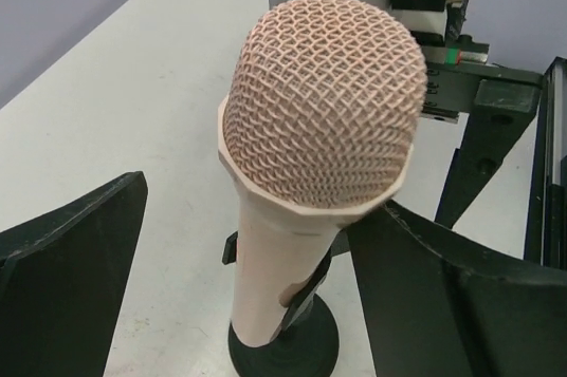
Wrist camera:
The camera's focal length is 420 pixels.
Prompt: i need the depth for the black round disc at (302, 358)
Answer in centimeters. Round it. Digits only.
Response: 40

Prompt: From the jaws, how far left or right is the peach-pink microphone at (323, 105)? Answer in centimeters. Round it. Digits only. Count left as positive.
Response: -2

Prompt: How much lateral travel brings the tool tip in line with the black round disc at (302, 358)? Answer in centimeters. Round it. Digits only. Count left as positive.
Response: -5

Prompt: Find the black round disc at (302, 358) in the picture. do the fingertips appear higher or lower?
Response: higher

